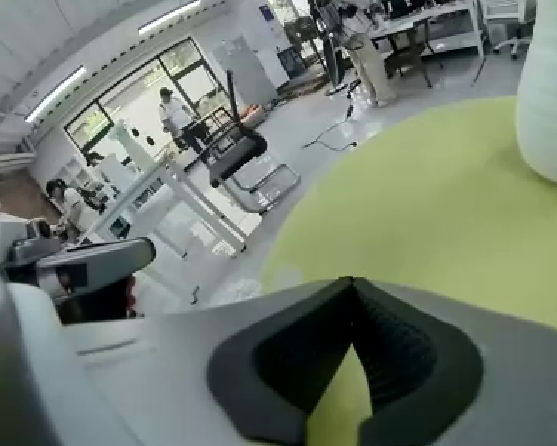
[INFO] the point at (265, 156)/the table at pixel (501, 230) closer to camera: table at pixel (501, 230)
[INFO] the point at (299, 248) range from camera (m): 0.27
[INFO] the point at (337, 104) z-depth (m): 2.47
[INFO] depth at the point at (254, 196) (m): 2.05
[INFO] estimated depth of the point at (483, 298) (m): 0.11
[INFO] the point at (517, 82) distance to camera (m): 0.78
[INFO] the point at (434, 68) depth estimate (m): 1.60
